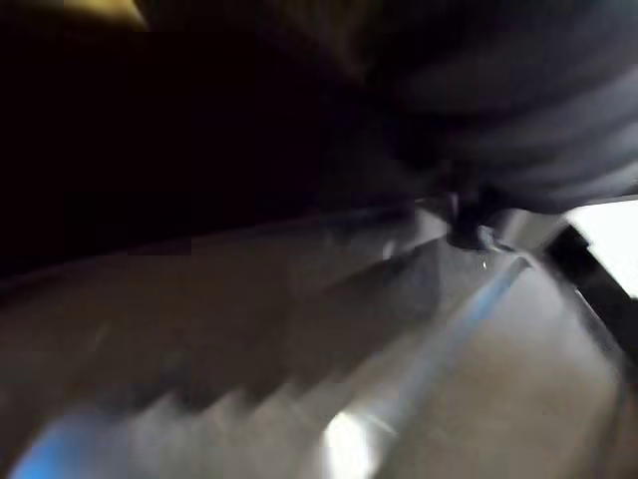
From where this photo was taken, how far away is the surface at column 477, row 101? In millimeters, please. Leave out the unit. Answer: 85
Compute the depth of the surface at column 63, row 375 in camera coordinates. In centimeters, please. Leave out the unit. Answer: 7.7
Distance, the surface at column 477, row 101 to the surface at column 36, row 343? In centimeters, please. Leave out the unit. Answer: 12.9
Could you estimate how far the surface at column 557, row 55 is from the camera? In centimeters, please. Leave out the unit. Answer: 6.6
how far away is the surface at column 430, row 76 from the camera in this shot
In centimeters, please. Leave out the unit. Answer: 8.3
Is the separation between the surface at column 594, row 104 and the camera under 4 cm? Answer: No.
